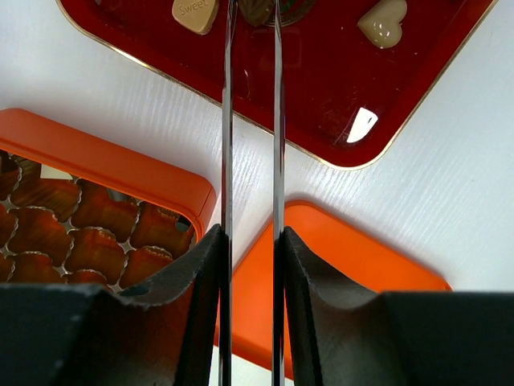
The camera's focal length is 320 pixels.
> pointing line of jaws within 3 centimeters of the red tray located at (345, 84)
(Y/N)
N.
